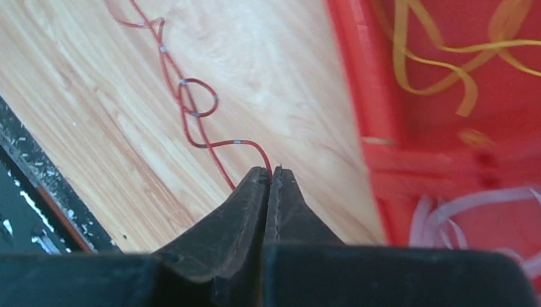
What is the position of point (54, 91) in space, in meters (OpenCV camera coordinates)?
(-0.168, -0.048, 0.332)

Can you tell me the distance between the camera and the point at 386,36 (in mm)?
231

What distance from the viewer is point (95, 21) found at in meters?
0.309

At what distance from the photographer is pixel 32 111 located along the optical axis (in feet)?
1.120

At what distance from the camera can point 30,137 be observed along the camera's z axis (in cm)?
35.0

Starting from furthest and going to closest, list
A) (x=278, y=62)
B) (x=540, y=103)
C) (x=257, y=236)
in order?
(x=278, y=62) → (x=540, y=103) → (x=257, y=236)

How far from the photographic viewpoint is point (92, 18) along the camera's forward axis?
0.309 meters

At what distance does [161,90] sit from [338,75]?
127mm

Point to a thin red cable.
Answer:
(163, 57)

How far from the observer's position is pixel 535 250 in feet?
0.811

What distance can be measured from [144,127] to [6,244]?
17.4cm

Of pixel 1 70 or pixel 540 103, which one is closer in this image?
pixel 540 103

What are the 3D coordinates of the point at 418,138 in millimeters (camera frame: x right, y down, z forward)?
(80, -8, 227)

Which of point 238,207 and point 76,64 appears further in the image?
point 76,64

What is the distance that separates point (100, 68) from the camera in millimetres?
316

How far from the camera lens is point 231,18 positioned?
0.915 ft

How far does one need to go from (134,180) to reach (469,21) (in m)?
0.253

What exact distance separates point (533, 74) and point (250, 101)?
0.170 meters
